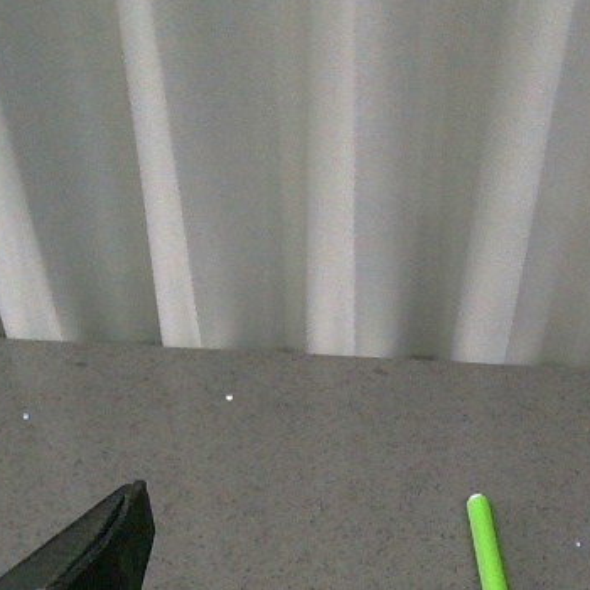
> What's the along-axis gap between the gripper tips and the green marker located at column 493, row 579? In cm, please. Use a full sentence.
Depth-wise, along the approach, the green marker located at column 493, row 579 lies in front of the fingers by 22cm.
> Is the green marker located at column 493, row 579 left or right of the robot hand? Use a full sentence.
The lateral correction needed for the green marker located at column 493, row 579 is to the right.
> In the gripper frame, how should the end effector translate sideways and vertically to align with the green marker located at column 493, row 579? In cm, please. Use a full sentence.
Aligning the claw with the green marker located at column 493, row 579 in the gripper's own frame takes 8cm right and 25cm down.
